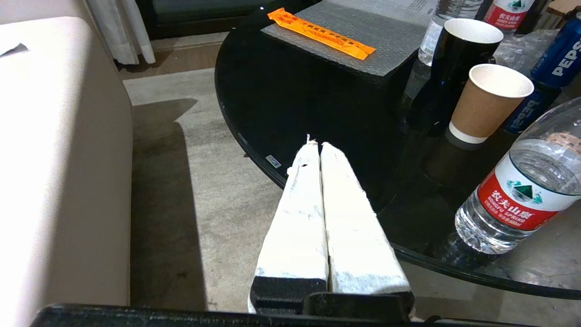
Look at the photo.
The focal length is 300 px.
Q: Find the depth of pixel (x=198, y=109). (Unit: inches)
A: 45.4 inches
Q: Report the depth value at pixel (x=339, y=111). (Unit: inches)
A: 18.9 inches
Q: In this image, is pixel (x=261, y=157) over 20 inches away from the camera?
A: no
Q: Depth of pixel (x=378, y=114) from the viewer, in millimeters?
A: 478 millimeters
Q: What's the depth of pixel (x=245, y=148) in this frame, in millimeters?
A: 421 millimeters
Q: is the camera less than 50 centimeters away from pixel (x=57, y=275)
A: yes
